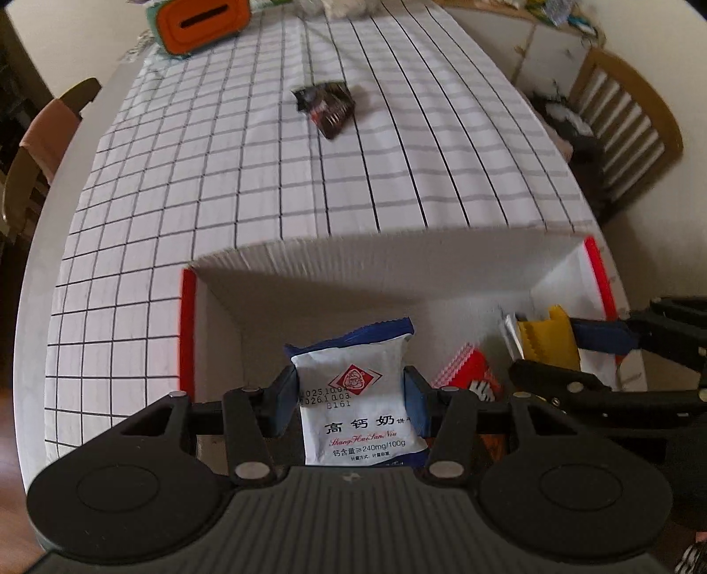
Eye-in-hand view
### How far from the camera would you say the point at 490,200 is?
332 mm.

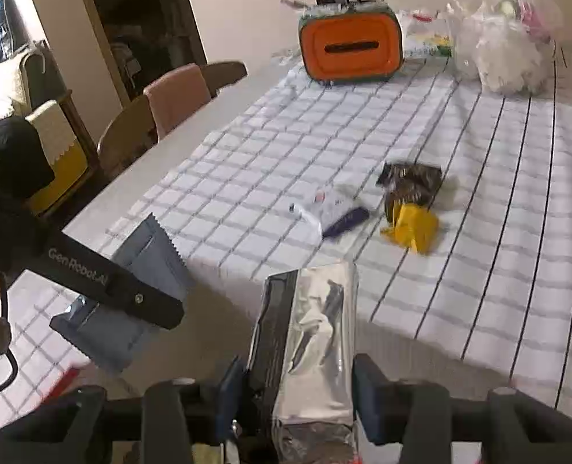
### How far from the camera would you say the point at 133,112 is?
904 mm.

